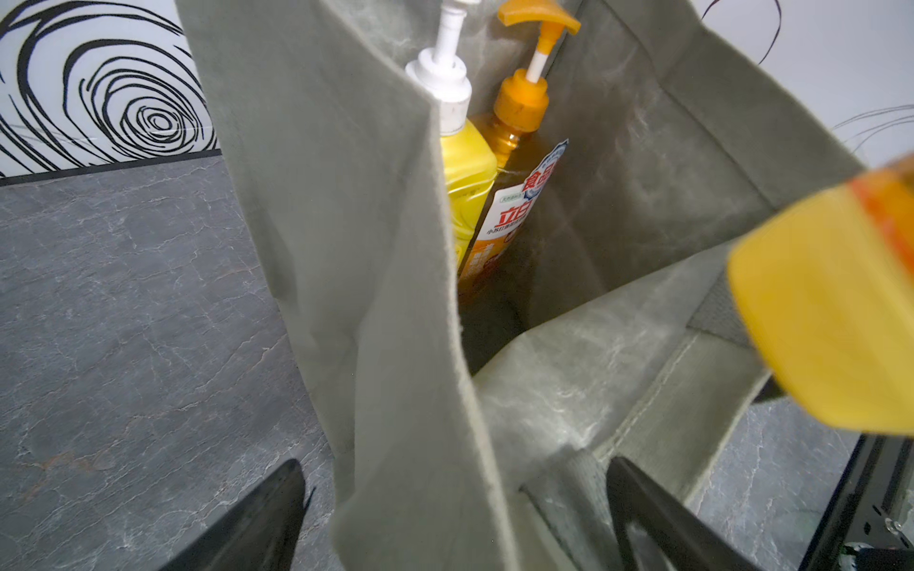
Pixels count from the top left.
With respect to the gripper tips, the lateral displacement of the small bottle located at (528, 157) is fifty-four millimetres right.
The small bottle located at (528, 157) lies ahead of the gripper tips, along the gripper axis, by one hundred eighty-two millimetres.
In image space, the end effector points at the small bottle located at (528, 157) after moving up.
